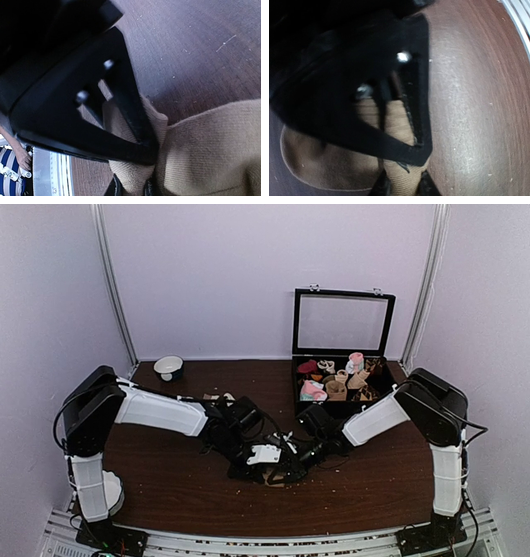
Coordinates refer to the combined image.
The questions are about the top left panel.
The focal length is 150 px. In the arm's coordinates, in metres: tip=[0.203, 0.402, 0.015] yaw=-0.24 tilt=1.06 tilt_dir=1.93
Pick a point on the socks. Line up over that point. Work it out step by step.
Socks: at (215, 150)
Spot straight below the gripper: (142, 178)
Offset right in the image ≈ 0.056 m
Offset up in the image ≈ 0.016 m
Image right, in the arm's axes = (cos(yaw), sin(yaw)) = (cos(-0.24), sin(-0.24)) = (0.971, -0.238)
Image up, in the arm's axes = (-sin(yaw), cos(yaw)) = (0.238, 0.971)
Move = offset right * image right + offset up * image up = 0.056 * (0.971, -0.238) + 0.016 * (0.238, 0.971) = (0.058, 0.002) m
New position = tip + move = (0.203, 0.402) + (0.058, 0.002) = (0.261, 0.404) m
Length of the move = sqrt(0.058^2 + 0.002^2) = 0.058 m
Lined up before the move (within 0.02 m)? 0.058 >= 0.02, so no
